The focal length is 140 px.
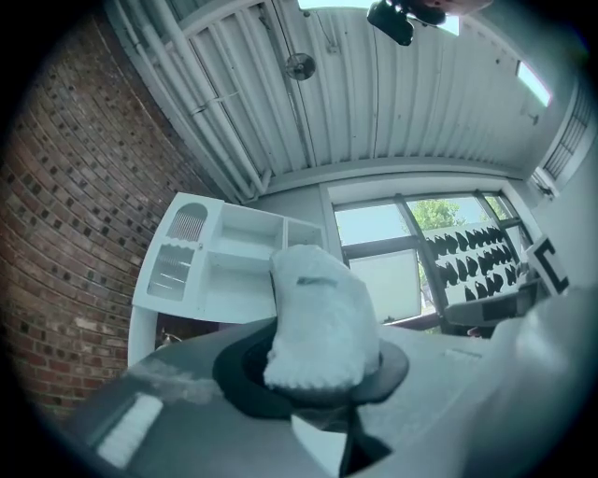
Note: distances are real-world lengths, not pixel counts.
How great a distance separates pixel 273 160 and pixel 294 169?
0.290m

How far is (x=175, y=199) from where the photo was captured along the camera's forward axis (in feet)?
2.068

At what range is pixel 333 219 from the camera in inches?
51.63

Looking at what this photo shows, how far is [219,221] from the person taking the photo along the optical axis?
749mm

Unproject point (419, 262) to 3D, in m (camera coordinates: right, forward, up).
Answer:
(1.290, 1.288, -0.242)

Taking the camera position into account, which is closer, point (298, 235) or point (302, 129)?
point (298, 235)

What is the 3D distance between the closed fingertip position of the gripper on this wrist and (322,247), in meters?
0.841

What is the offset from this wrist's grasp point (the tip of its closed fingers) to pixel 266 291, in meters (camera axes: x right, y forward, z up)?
(-0.235, 0.755, -0.275)

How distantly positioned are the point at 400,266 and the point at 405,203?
79.3 cm

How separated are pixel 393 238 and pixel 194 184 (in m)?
2.030

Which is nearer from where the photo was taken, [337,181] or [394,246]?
[394,246]

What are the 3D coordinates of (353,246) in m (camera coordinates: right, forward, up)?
(0.538, 1.422, -0.053)

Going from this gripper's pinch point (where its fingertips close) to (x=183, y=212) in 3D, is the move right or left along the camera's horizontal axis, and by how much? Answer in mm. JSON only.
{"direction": "left", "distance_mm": 651}

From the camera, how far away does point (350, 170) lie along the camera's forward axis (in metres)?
1.461

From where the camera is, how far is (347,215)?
1751mm

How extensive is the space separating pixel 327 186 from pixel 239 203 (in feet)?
3.550

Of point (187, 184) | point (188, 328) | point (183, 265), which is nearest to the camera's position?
point (183, 265)

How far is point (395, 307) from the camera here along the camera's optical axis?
4.102ft

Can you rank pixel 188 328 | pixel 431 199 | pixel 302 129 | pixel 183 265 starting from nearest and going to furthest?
1. pixel 183 265
2. pixel 188 328
3. pixel 302 129
4. pixel 431 199

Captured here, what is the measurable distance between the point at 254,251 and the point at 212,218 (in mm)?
378

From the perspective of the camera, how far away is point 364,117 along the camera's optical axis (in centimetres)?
109.5

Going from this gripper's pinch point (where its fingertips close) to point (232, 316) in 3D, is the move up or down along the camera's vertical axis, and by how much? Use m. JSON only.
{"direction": "down", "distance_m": 0.387}

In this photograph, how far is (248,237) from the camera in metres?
1.004

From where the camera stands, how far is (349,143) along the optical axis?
4.448ft

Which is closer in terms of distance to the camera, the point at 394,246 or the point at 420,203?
the point at 394,246

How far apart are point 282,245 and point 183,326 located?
0.918m

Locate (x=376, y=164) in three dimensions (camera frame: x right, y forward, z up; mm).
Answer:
(865, 1423, 894)
